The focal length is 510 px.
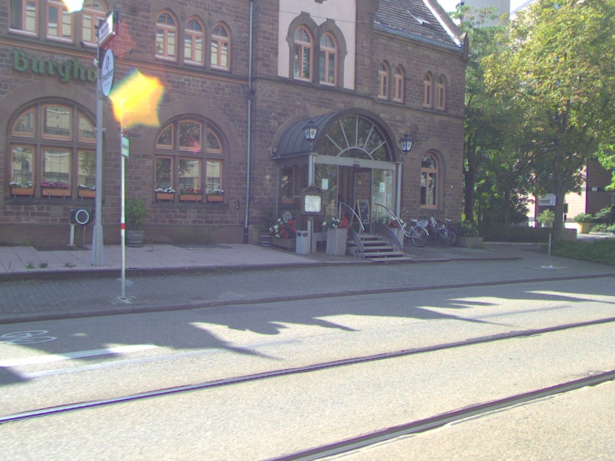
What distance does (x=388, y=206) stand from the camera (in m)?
17.2

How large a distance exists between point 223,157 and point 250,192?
1.43 meters

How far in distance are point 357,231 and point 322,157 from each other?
9.05 feet

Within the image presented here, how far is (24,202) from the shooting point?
12488mm

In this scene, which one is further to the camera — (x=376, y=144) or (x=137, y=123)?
(x=376, y=144)

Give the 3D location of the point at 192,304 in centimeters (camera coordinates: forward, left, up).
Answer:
(844, 195, -120)

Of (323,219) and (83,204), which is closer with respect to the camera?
(83,204)

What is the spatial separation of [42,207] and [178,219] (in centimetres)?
391

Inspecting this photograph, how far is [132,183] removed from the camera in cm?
1427

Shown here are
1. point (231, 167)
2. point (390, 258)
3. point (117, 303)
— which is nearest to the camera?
point (117, 303)

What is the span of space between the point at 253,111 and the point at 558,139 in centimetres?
1247

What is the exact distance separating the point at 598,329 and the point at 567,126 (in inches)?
697

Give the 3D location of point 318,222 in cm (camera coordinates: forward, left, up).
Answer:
(1842, -37, 29)

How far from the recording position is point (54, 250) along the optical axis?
38.6ft

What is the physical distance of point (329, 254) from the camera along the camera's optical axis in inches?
576

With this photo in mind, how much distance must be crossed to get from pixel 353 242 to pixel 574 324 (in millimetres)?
7713

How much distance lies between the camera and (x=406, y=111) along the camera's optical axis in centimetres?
2113

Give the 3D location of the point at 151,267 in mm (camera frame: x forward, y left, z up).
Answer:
(10615, 3368, -769)

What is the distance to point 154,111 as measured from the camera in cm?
1454

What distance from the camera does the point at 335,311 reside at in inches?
323

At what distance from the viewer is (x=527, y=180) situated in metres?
33.7

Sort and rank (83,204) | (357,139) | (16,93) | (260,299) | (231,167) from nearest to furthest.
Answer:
(260,299) → (16,93) → (83,204) → (231,167) → (357,139)

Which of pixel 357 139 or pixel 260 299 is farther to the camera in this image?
pixel 357 139
